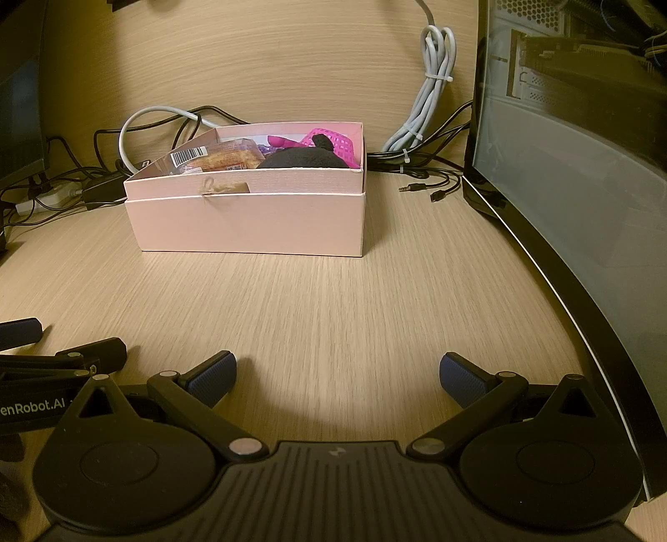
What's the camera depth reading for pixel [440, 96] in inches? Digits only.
11.8

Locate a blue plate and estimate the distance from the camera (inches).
not in frame

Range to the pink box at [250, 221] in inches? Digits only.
8.6

